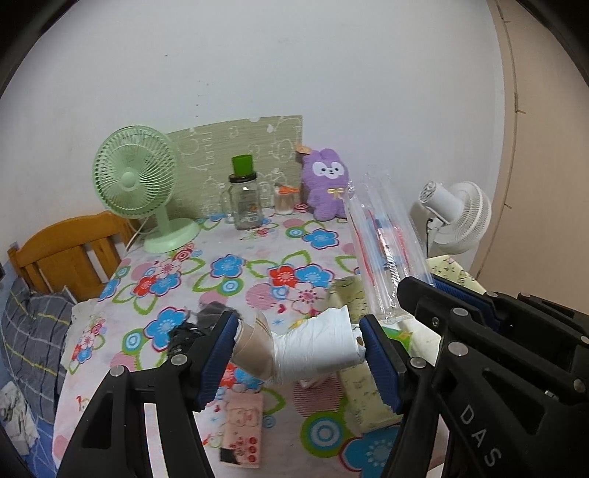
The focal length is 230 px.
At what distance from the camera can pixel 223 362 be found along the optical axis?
0.286 feet

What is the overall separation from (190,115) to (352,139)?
49.3cm

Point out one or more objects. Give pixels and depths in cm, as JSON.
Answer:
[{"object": "floral counter", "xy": [258, 265], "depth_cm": 44.0}]

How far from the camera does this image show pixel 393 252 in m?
0.132

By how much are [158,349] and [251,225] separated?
0.375 m

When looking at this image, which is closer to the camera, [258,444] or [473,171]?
[258,444]

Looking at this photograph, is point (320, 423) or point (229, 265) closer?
point (320, 423)

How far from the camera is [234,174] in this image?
502 mm

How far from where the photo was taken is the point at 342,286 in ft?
0.789

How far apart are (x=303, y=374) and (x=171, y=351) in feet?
0.702

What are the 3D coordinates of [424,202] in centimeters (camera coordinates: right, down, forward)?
(42.6, -18.4, 65.8)

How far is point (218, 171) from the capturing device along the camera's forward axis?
1.968ft

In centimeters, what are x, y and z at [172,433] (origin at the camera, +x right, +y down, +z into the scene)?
(-3.3, 4.7, 4.0)

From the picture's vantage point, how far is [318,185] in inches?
22.66

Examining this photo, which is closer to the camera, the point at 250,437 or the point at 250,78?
the point at 250,437

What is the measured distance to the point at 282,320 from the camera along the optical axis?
32.4cm

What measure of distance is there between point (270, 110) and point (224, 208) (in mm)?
327

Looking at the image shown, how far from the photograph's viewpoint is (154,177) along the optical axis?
0.371m
